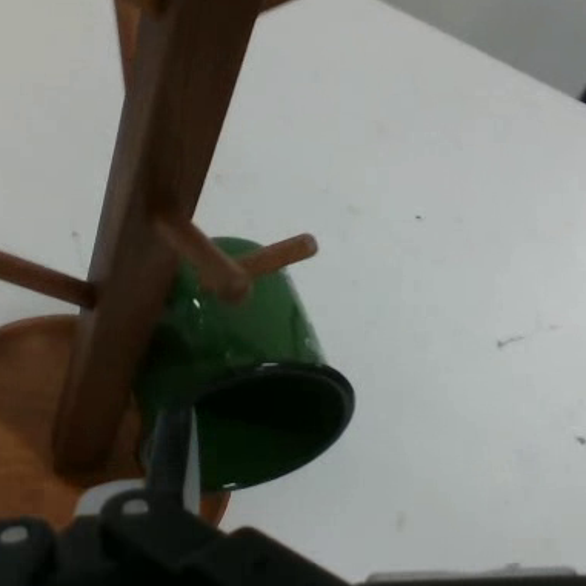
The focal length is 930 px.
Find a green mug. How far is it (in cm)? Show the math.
Pixel: (243, 362)
Endpoints: (144, 422), (311, 327)
Span in the image = √((311 − 144)² + (422 − 327)²) = 192 px
True span ≈ 7.6 cm
Distance = focal length × true span ÷ span in the image = 930 × 7.6 ÷ 192 = 36.8 cm
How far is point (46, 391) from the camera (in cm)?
44.7
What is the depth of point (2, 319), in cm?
48.2
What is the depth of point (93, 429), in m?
0.396
